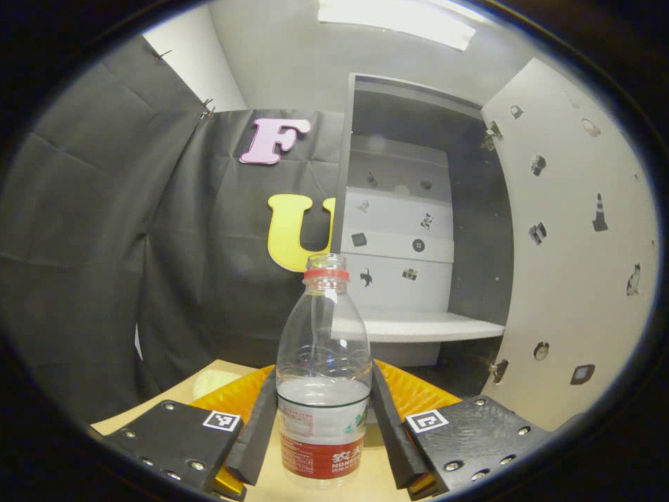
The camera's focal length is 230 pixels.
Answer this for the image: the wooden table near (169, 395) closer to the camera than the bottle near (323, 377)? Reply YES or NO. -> NO
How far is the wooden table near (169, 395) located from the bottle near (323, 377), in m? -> 0.71
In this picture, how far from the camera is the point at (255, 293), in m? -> 0.77
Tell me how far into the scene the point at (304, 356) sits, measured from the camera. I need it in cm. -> 10
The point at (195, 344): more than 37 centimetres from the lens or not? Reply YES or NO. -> YES
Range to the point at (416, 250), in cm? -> 66
